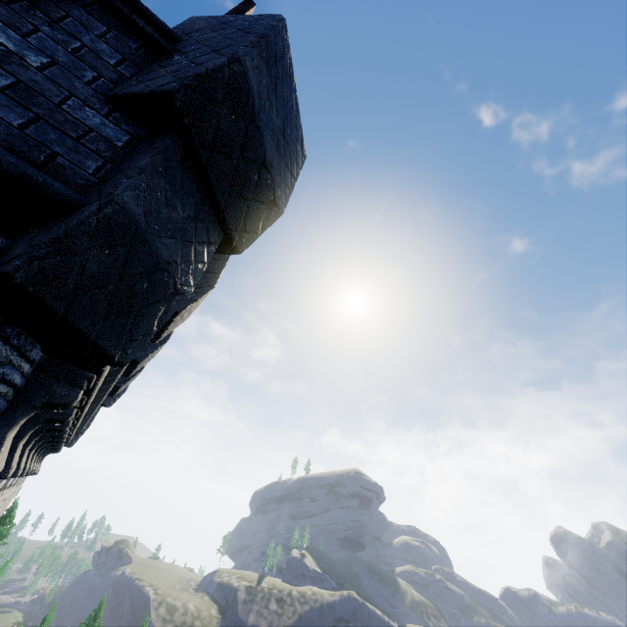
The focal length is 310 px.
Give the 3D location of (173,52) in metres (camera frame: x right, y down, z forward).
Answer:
(-1.10, -2.06, 2.47)

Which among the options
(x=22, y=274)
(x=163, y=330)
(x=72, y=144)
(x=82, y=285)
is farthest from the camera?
(x=163, y=330)

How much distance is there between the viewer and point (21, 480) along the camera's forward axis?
272 inches

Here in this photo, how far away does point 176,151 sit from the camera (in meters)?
2.12

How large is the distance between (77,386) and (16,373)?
20.3 inches

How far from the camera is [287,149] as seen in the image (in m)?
3.23

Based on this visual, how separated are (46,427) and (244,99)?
13.8 ft

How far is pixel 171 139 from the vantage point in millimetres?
2084

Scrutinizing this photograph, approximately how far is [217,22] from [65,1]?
1353 mm

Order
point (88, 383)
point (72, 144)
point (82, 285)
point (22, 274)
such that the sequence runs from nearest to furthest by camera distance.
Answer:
1. point (22, 274)
2. point (82, 285)
3. point (72, 144)
4. point (88, 383)

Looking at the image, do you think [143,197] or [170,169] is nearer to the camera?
[143,197]

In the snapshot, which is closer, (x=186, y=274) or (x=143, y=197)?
(x=143, y=197)

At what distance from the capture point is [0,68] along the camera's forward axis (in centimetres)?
172

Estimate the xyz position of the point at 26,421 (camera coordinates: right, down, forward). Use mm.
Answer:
(-2664, 1006, 2914)

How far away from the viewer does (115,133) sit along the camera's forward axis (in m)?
2.00

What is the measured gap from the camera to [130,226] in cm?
182

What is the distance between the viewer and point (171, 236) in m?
2.14

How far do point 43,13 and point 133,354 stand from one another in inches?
88.9

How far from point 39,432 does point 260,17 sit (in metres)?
5.00

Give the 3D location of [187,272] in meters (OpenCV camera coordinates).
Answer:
(-0.94, -0.30, 2.34)

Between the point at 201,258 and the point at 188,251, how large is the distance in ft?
0.56

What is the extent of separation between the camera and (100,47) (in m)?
2.18

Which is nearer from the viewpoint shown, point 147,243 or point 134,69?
point 147,243
